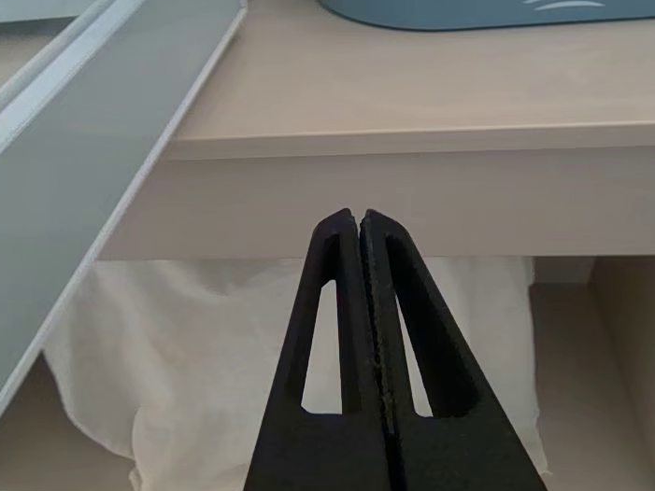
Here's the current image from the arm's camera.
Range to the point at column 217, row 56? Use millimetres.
393 mm
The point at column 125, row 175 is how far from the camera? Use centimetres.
26.2 cm
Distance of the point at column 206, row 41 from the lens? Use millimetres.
371 mm
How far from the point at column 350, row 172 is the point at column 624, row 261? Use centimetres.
55.6 cm
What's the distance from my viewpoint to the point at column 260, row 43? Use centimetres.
42.0 cm
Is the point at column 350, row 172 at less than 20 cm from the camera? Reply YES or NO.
NO
